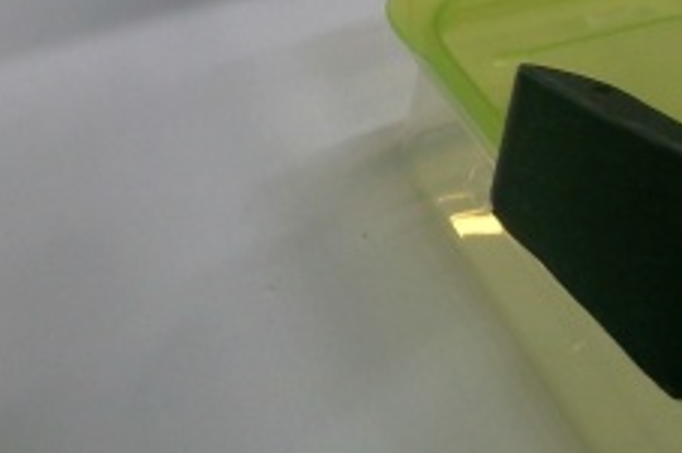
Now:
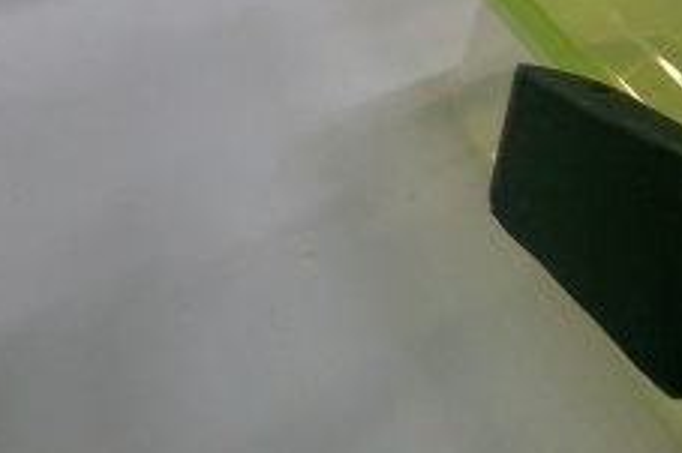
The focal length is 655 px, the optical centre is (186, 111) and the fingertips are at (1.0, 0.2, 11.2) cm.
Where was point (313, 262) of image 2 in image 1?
[274, 294]
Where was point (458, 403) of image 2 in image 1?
[409, 429]
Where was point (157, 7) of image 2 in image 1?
[135, 61]
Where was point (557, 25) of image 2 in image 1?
[479, 87]
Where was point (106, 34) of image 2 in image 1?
[87, 84]
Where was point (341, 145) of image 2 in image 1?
[299, 188]
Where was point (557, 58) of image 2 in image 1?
[477, 116]
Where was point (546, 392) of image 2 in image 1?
[489, 423]
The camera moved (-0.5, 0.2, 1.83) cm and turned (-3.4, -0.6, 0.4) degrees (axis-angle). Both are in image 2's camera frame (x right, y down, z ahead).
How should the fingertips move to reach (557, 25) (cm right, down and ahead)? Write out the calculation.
In image 1: (479, 87)
Lens distortion: small
Corrected for the turn = (479, 87) rotated by (3.4, 0.6, -0.4) degrees = (488, 46)
Parallax in x = 488 - 557 = -69 px
Pixels from centre = 488 - 186 = 302 px
Depth = (focal length · move right - pixels from centre · move ahead) / parallax = (655 · (-0.5) - 302 · 1.83) / (-69) = (-327.5 - 552.66) / (-69) = -880.16 / (-69) = 12.8 cm
Right of the camera = (x - centre x) · depth / focal length = (557 - 186) · 12.8 / 655 = 7.3 cm
Down from the camera = (y - centre y) · depth / focal length = (25 - 111) · 12.8 / 655 = -1.7 cm
From the fingertips = (right, down, depth) - fingertips = (7.3, -1.7, 12.8) - (1.0, 0.2, 11.2) = (6.3, -1.9, 1.6) cm
Would closing now pinch that exact spot? no
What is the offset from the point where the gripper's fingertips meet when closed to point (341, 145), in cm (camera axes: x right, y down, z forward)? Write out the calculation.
In image 1: (299, 188)
Lens distortion: small
Corrected for the turn = (299, 188) rotated by (3.4, 0.6, -0.4) degrees = (306, 148)
Parallax in x = 306 - 341 = -35 px
Pixels from centre = 306 - 186 = 120 px
Depth = (focal length · move right - pixels from centre · move ahead) / parallax = (655 · (-0.5) - 120 · 1.83) / (-35) = (-327.5 - 219.6) / (-35) = -547.1 / (-35) = 15.6 cm
Right of the camera = (x - centre x) · depth / focal length = (341 - 186) · 15.6 / 655 = 3.7 cm
Down from the camera = (y - centre y) · depth / focal length = (145 - 111) · 15.6 / 655 = 0.8 cm
From the fingertips = (right, down, depth) - fingertips = (3.7, 0.8, 15.6) - (1.0, 0.2, 11.2) = (2.7, 0.6, 4.4) cm
Would closing now pinch that exact spot? no
